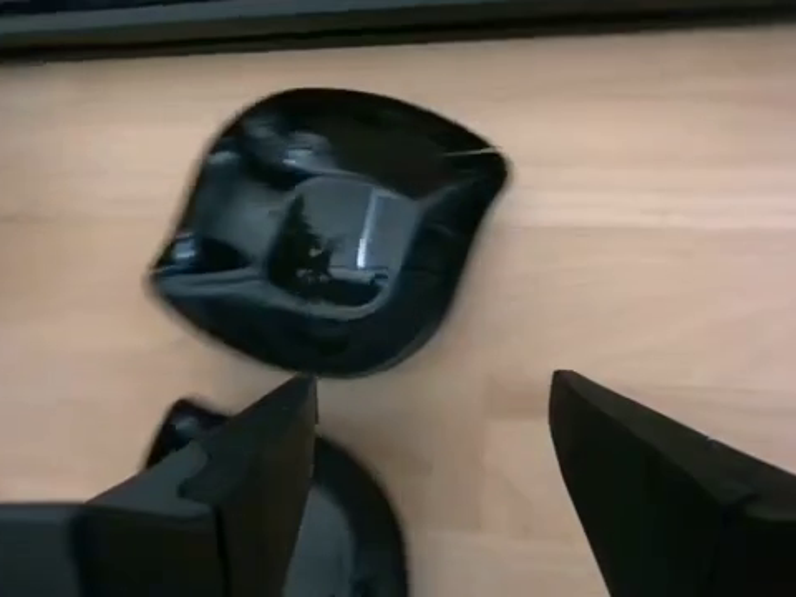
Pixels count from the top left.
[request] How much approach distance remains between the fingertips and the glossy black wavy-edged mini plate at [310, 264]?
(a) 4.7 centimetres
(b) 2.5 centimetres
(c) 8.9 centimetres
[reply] (a) 4.7 centimetres
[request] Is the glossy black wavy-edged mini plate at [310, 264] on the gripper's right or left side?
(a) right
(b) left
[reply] (b) left
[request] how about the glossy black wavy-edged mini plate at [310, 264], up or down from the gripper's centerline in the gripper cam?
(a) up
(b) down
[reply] (a) up
